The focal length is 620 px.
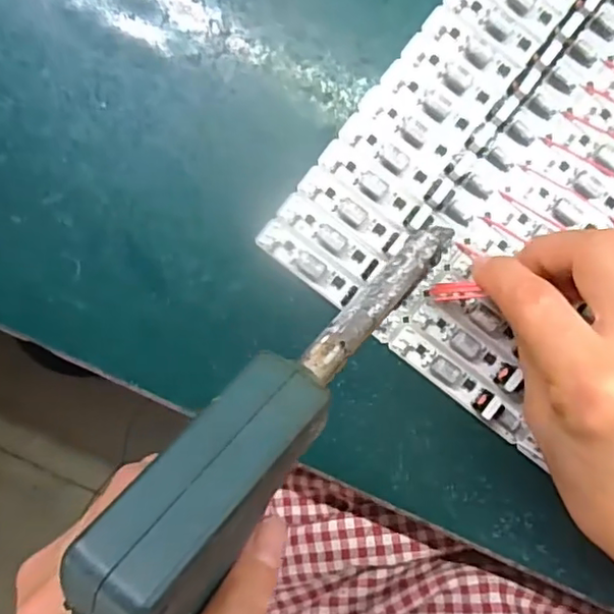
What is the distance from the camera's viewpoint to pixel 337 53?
278 mm

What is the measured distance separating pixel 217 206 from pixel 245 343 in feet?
0.208

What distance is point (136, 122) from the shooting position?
282 mm

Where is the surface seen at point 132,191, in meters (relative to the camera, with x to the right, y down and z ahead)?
(-0.077, -0.051, 0.285)

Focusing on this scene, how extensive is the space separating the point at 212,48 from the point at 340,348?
15.7 cm

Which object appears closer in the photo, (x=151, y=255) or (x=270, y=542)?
(x=270, y=542)

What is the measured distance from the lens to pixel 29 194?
0.286 meters

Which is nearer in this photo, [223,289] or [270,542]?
[270,542]

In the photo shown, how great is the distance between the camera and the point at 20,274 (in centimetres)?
28.4

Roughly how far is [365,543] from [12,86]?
288 mm

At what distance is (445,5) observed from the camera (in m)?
0.274

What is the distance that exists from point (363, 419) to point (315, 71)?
0.515ft

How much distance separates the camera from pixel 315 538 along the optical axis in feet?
1.161

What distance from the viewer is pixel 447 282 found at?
27.7cm

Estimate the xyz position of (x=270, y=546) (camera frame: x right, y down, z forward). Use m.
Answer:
(-0.012, 0.085, 0.219)

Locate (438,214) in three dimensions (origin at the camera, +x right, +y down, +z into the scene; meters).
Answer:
(0.059, -0.041, 0.275)

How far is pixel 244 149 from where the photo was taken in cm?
28.1

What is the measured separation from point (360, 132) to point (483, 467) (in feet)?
0.531

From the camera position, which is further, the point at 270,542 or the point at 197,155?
the point at 197,155

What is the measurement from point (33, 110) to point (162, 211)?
0.071m

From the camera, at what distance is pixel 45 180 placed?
0.935ft
